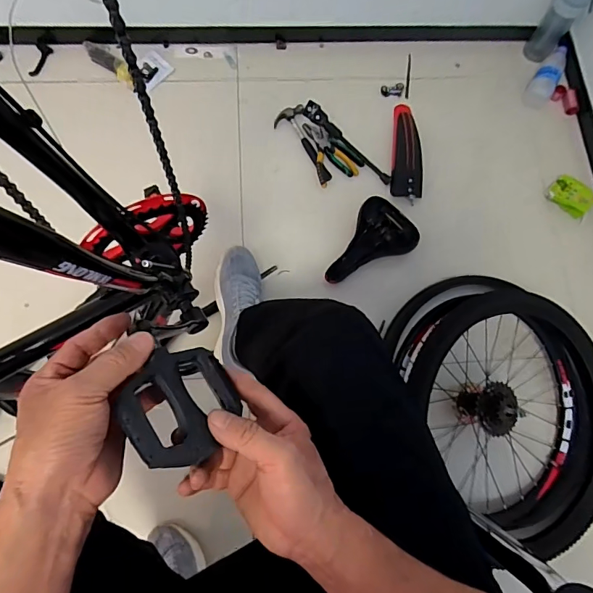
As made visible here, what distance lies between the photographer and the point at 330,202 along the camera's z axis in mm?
1042

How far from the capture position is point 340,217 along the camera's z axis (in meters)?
1.036

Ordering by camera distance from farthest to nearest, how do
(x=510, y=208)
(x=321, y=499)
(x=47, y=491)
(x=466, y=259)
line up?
(x=510, y=208) → (x=466, y=259) → (x=321, y=499) → (x=47, y=491)

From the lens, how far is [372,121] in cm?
111.0

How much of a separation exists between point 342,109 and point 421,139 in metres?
0.219

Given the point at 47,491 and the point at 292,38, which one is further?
the point at 292,38

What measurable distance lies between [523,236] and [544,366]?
32.9 cm

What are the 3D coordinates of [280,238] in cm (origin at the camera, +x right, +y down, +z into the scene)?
(-3.7, -13.8, 101.8)

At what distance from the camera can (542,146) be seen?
3.510 feet

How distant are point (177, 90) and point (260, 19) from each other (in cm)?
28.4

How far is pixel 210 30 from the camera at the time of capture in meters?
1.122

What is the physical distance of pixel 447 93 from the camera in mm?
1133

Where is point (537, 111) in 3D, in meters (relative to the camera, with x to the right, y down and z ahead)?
(0.615, -0.473, 1.083)

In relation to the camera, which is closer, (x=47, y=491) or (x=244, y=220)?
(x=47, y=491)

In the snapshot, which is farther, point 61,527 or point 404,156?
point 404,156

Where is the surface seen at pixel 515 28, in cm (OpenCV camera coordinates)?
(58.1, -71.2, 112.8)

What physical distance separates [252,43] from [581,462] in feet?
4.228

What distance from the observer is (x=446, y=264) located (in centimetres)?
99.2

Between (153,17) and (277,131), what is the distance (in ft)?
1.371

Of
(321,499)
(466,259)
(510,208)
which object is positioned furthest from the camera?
(510,208)

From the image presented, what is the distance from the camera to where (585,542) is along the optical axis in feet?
2.944

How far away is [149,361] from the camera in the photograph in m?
0.338

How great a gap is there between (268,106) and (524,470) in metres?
1.042
